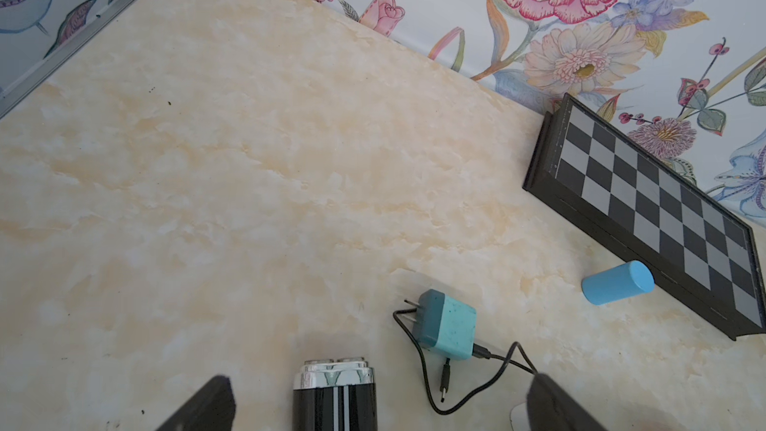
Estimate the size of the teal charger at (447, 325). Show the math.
Actual size ≈ 4.9 cm
Opposite edges: (417, 311), (473, 338)
Apparent size = √((473 - 417)² + (338 - 311)²) = 62 px
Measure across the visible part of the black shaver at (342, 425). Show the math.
Actual size ≈ 5.3 cm
Opposite edges: (292, 425), (376, 425)
Apparent size = 376 - 292 = 84 px
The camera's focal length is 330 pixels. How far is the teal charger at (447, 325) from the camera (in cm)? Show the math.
Distance = focal length · actual size / apparent size = 330 · 4.9 / 62 = 26.1 cm
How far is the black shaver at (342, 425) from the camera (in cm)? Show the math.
Distance = focal length · actual size / apparent size = 330 · 5.3 / 84 = 20.8 cm
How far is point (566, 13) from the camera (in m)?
0.402
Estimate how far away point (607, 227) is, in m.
0.384
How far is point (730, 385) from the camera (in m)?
0.375
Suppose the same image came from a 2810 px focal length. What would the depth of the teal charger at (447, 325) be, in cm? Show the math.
Distance = focal length · actual size / apparent size = 2810 · 4.9 / 62 = 222.1 cm
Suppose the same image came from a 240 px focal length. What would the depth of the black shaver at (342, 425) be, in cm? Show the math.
Distance = focal length · actual size / apparent size = 240 · 5.3 / 84 = 15.1 cm
